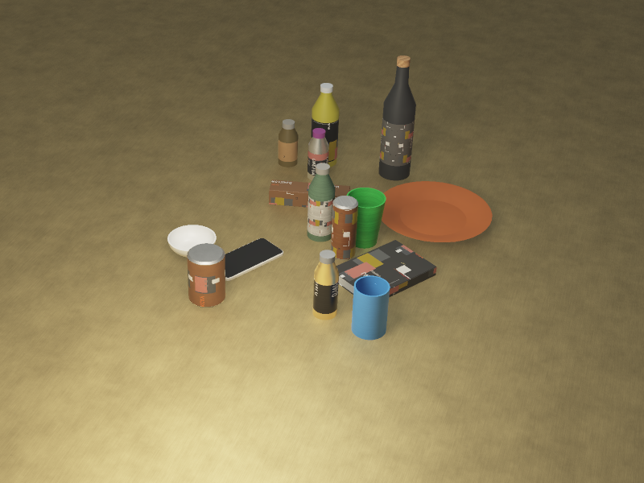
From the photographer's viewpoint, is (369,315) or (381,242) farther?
(381,242)

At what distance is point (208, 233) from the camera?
2316 mm

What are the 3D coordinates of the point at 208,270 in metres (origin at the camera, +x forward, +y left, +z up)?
(2.080, 0.221, -0.057)

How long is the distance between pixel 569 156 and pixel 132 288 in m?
1.186

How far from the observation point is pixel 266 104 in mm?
2899

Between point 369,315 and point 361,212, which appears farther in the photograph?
point 361,212

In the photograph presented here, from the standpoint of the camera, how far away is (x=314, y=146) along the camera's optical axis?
2.518 meters

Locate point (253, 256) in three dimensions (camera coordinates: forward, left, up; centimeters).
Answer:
(227.5, 14.4, -3.2)

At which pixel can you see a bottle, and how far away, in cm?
(327,119), 254.8 cm

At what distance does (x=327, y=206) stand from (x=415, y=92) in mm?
816

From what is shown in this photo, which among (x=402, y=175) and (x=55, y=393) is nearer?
(x=55, y=393)

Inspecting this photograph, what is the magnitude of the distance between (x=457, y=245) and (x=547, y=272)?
205mm

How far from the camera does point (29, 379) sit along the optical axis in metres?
1.936

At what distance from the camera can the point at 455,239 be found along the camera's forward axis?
234.0 centimetres

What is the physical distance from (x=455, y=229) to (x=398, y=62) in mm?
401

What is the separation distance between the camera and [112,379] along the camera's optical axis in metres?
1.944

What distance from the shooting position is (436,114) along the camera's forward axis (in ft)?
9.460

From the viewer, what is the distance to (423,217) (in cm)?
243.7
